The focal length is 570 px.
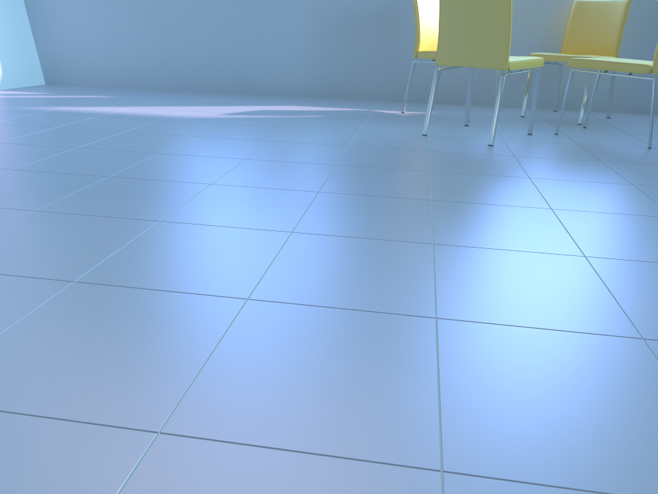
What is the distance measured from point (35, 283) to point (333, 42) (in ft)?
11.0

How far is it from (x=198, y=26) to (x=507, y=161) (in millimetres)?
2777

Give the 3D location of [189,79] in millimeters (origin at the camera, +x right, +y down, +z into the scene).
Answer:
(-1050, -1258, 4283)

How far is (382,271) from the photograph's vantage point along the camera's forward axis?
122 centimetres

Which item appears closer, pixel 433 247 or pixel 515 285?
pixel 515 285

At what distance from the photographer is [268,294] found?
1.10 m

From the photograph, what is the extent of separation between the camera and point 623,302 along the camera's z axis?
1115 millimetres

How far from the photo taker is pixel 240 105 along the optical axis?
365 centimetres

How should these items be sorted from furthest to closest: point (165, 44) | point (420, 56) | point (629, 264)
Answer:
point (165, 44) > point (420, 56) > point (629, 264)

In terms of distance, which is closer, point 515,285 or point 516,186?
point 515,285

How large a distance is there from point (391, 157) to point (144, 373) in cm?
165

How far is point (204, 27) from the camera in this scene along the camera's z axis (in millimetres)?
4135

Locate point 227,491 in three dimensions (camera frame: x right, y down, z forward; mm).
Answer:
(-113, 271, 633)

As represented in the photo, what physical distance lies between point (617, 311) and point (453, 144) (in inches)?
65.2

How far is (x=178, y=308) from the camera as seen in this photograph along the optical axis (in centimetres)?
103

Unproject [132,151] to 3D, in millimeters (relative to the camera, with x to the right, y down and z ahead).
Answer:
(-784, -380, 2268)

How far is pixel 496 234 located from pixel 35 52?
4.22 metres

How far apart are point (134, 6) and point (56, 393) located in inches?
159

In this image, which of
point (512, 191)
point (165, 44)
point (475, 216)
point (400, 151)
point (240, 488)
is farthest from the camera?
point (165, 44)

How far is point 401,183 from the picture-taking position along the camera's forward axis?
6.32 feet

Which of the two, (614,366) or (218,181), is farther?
(218,181)

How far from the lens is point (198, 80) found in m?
4.27

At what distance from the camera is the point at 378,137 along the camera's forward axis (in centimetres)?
272
